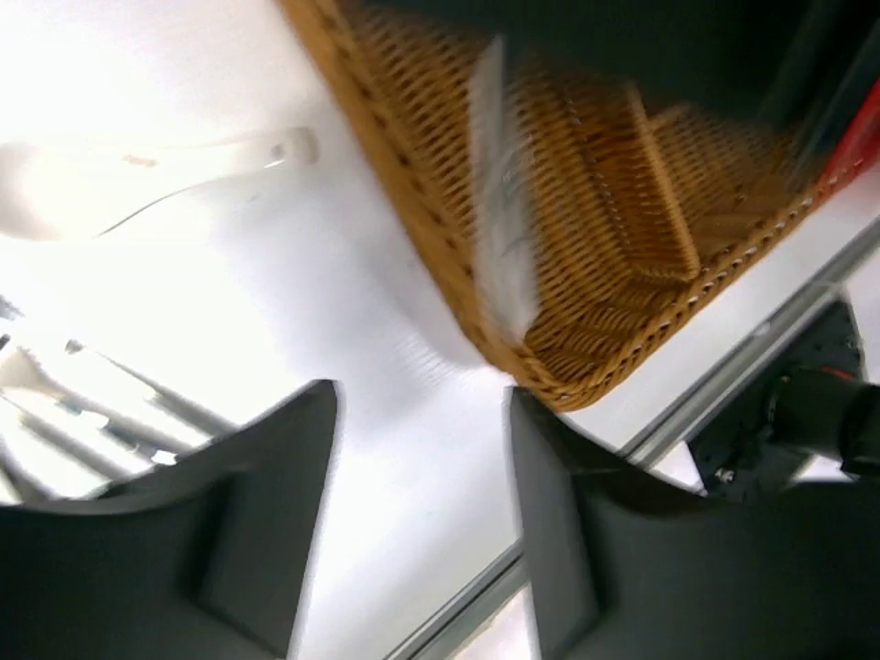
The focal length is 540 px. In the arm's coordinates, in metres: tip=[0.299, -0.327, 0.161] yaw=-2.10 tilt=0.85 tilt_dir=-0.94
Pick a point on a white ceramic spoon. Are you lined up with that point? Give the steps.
White ceramic spoon: pixel (65, 191)
Spot straight below the gripper: (312, 335)
Gap right in the picture ≈ -0.102 m
Gap up in the picture ≈ 0.064 m
Picture right, in the arm's axes = (cos(yaw), sin(yaw)) = (cos(-2.10), sin(-2.10)) = (-0.505, -0.863)
Picture up, in the arm's axes = (-sin(yaw), cos(yaw)) = (0.863, -0.505)
Move = gap right * picture right + gap up * picture up = -0.102 * (-0.505, -0.863) + 0.064 * (0.863, -0.505) = (0.107, 0.056) m
Target = tip + move = (0.299, -0.327) + (0.107, 0.056) = (0.406, -0.271) m
Distance to move = sqrt(0.107^2 + 0.056^2) = 0.121 m
Lined up (within 0.02 m)? 0.121 >= 0.02, so no
